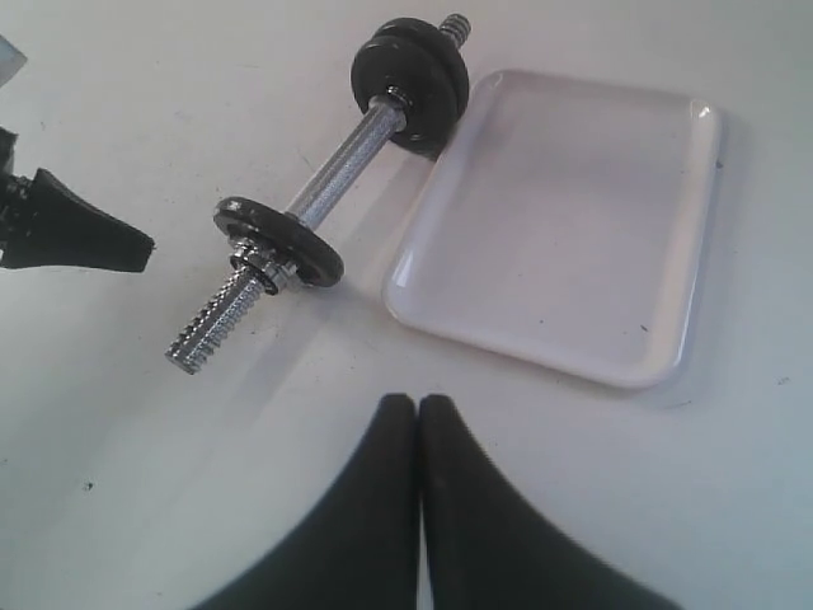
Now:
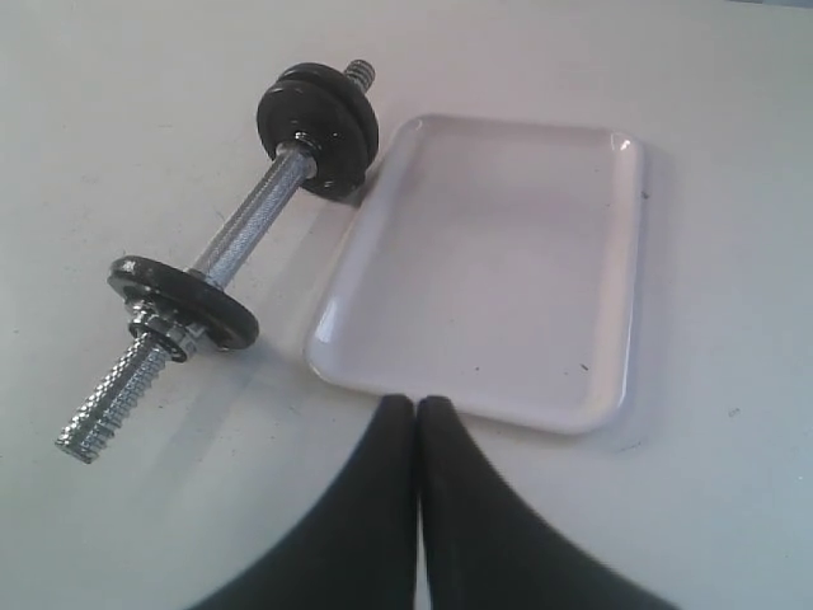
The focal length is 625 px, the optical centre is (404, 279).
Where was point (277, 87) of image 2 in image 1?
[374, 42]
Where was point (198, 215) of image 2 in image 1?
[285, 157]
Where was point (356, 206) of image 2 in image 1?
[434, 158]
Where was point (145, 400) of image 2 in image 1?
[240, 325]
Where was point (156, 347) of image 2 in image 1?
[253, 280]
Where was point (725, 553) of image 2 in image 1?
[762, 507]
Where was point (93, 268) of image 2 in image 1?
[189, 201]
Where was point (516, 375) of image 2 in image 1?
[578, 331]
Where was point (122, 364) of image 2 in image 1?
[223, 291]
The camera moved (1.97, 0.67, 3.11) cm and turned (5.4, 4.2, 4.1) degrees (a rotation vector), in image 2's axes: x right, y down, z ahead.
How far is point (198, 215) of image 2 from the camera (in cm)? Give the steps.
Same point in image 1: (285, 157)
Lens distortion: small
Without the rotation = (285, 157) rotated by (-5.4, -4.2, -4.1) degrees = (232, 226)
Disparity in x = 232 − 198 = 34 px
Pixels from centre = 232 − 404 = -172 px
Depth = (focal length × move right − pixels from centre × move ahead) ÷ disparity = (625 × 1.97 − (-172) × 3.11) ÷ 34 = (1231.25 − (-534.92)) ÷ 34 = 1766.17 ÷ 34 = 51.9 cm
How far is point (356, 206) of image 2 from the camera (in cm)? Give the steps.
Same point in image 1: (434, 158)
Lens distortion: small
Without the rotation = (434, 158) rotated by (-5.4, -4.2, -4.1) degrees = (382, 218)
Disparity in x = 382 − 356 = 26 px
Pixels from centre = 382 − 404 = -22 px
Depth = (focal length × move right − pixels from centre × move ahead) ÷ disparity = (625 × 1.97 − (-22) × 3.11) ÷ 26 = (1231.25 − (-68.42)) ÷ 26 = 1299.67 ÷ 26 = 50.0 cm
